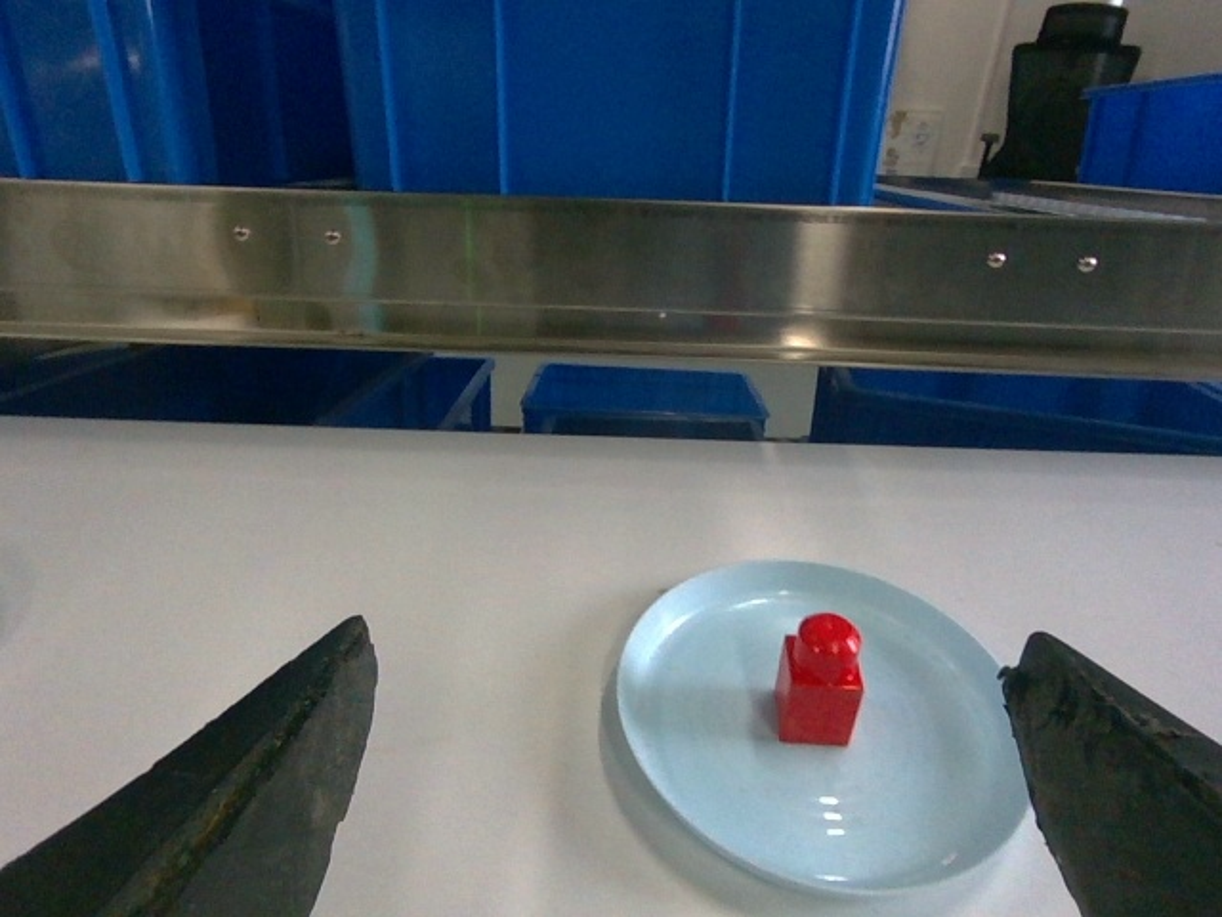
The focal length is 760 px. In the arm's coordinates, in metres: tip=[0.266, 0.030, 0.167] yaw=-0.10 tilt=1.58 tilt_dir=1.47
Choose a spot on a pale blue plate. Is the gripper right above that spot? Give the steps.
Pale blue plate: pixel (764, 801)
Spot straight below the gripper: below the image
Gap right in the image: about 0.052 m
Gap up in the image: about 0.129 m
Image right, in the arm's axes = (cos(yaw), sin(yaw)) = (cos(-0.10), sin(-0.10)) = (0.995, -0.100)
Image up, in the arm's axes = (-sin(yaw), cos(yaw)) = (0.100, 0.995)
Move = gap right * image right + gap up * image up = 0.052 * (0.995, -0.100) + 0.129 * (0.100, 0.995) = (0.065, 0.123) m
Goal = tip + move = (0.266, 0.030) + (0.065, 0.123) = (0.331, 0.153) m
Distance to move = sqrt(0.065^2 + 0.123^2) = 0.139 m
Lined up (within 0.02 m)? 0.139 >= 0.02, so no
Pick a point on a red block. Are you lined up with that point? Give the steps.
Red block: pixel (820, 681)
Spot straight below the gripper: below the image
Gap right in the image: about 0.076 m
Gap up in the image: about 0.161 m
Image right, in the arm's axes = (cos(yaw), sin(yaw)) = (cos(-0.10), sin(-0.10)) = (0.995, -0.100)
Image up, in the arm's axes = (-sin(yaw), cos(yaw)) = (0.100, 0.995)
Move = gap right * image right + gap up * image up = 0.076 * (0.995, -0.100) + 0.161 * (0.100, 0.995) = (0.092, 0.153) m
Goal = tip + move = (0.266, 0.030) + (0.092, 0.153) = (0.358, 0.183) m
Distance to move = sqrt(0.092^2 + 0.153^2) = 0.179 m
Lined up (within 0.02 m)? 0.179 >= 0.02, so no
